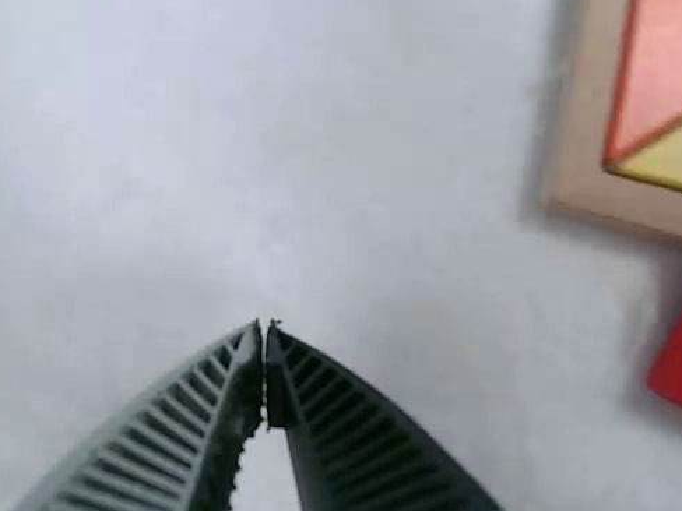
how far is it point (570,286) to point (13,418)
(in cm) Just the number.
13.8
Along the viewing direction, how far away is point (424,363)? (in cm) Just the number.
15.2
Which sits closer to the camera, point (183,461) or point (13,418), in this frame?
point (183,461)
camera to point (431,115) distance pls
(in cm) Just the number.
15.7
